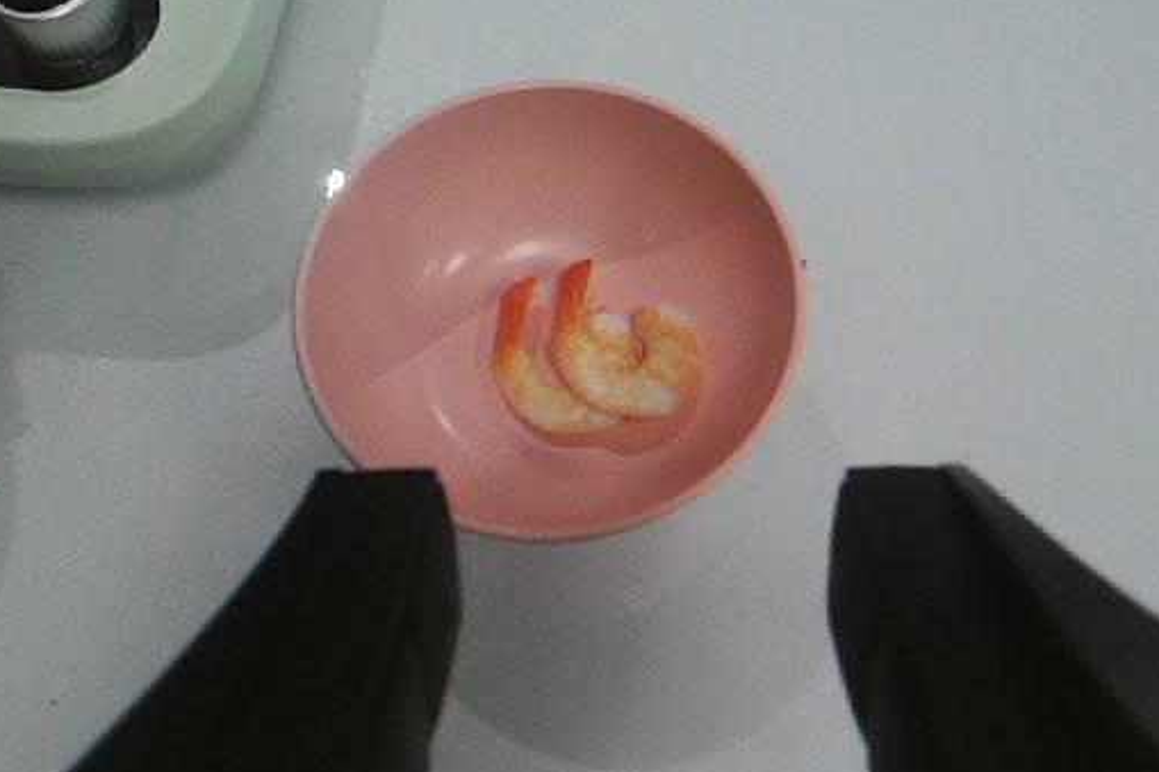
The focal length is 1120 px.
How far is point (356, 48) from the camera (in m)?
0.408
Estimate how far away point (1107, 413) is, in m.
0.349
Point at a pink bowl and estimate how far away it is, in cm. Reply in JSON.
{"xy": [520, 181], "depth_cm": 34.9}
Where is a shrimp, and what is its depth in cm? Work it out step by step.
Position in the image: (652, 381)
Opposite edges: (557, 314), (697, 390)
Apparent size = sqrt((697 - 557)**2 + (390 - 314)**2) = 159 px
Real size ~ 4.8 cm
Depth = focal length * real size / apparent size = 1120 * 4.8 / 159 = 33.8 cm
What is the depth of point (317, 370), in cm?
28.8
